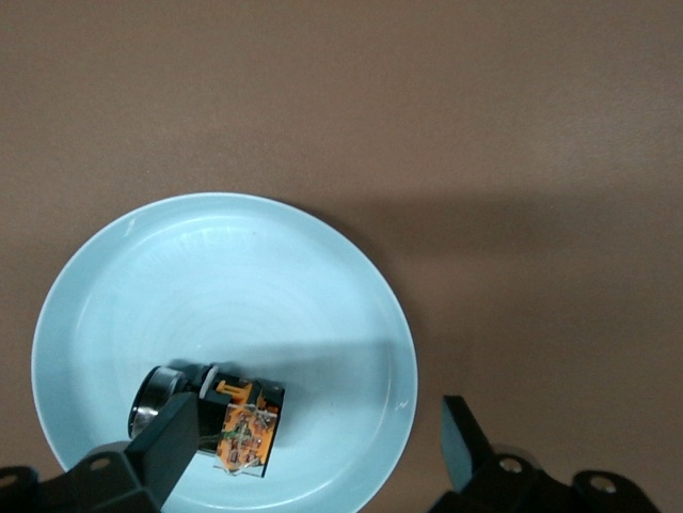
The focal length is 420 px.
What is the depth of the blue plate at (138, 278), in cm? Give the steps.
Real size ≈ 18.3 cm
Edges: (32, 352), (414, 352)
Size in pixels = 414 - 32 = 382 px
Distance = focal length · real size / size in pixels = 420 · 18.3 / 382 = 20.1 cm
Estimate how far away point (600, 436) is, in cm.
22.4
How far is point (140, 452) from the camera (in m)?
0.11
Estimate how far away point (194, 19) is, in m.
0.19
